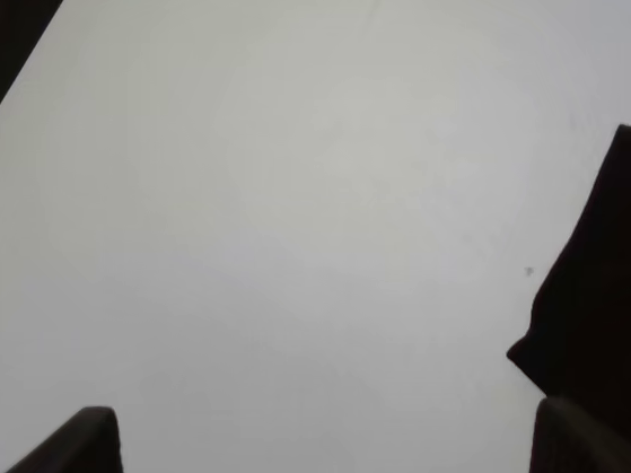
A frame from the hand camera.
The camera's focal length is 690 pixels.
What depth does the camera see the point at x=159, y=210 at, in centimeters?
=> 33.5
What's the distance from my viewpoint to the point at x=11, y=142, in centimeters?
=> 49.0
camera to the point at x=77, y=272 distance pls
Measure in centimeters.
=> 37.4
Identify the one closer to the camera: the point at x=590, y=346 or the point at x=138, y=318.
=> point at x=590, y=346
